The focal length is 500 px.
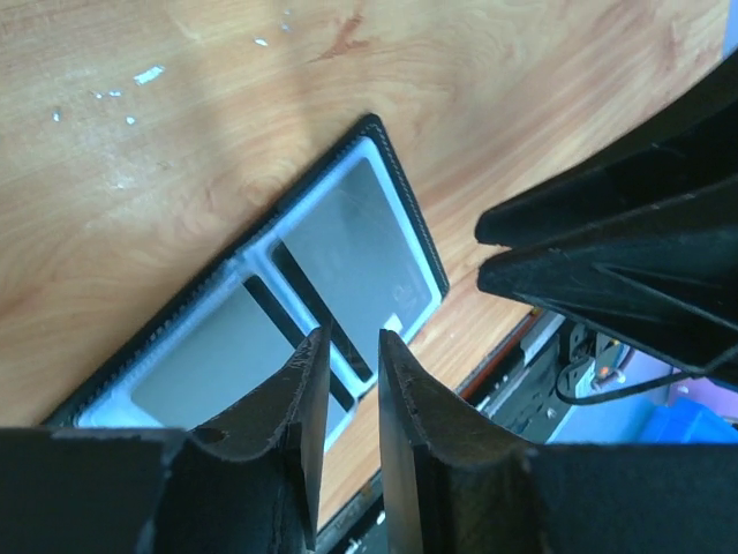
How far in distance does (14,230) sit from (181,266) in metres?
0.046

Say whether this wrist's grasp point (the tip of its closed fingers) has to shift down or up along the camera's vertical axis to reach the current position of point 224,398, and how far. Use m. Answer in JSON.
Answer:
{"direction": "down", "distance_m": 0.023}

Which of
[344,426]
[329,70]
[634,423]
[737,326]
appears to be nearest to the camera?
[737,326]

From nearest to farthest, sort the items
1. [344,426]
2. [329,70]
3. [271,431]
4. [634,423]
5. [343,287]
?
[271,431], [329,70], [343,287], [344,426], [634,423]

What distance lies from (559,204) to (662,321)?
0.052 meters

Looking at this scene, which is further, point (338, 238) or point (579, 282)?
point (338, 238)

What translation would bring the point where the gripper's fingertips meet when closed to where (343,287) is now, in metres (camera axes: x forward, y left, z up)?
(0.048, 0.006, 0.015)

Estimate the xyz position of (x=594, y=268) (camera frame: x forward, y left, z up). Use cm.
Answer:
(15.3, -6.9, 0.3)

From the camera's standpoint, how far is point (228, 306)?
0.162m

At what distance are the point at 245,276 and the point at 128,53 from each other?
2.81 inches

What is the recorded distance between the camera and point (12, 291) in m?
0.124

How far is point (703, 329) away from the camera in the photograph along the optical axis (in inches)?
6.46

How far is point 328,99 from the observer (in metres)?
0.179

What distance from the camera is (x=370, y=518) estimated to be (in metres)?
0.276

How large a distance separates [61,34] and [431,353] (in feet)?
0.696

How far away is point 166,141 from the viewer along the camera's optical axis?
0.467ft

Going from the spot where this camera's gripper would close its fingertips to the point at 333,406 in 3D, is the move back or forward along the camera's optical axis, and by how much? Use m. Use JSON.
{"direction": "forward", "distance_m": 0.062}

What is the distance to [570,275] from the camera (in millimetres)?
157

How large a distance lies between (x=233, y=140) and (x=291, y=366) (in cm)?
8.3

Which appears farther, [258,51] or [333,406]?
[333,406]

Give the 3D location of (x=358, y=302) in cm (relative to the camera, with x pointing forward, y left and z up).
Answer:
(20.5, 0.5, -1.1)

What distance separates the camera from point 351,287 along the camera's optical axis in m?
0.200

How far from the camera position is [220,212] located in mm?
160

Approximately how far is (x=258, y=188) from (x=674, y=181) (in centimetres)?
13.7

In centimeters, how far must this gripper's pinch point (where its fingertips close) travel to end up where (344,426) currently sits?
8.8

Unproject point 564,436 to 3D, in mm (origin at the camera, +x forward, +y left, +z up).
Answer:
(470, -184, -150)

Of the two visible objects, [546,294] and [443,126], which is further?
[443,126]
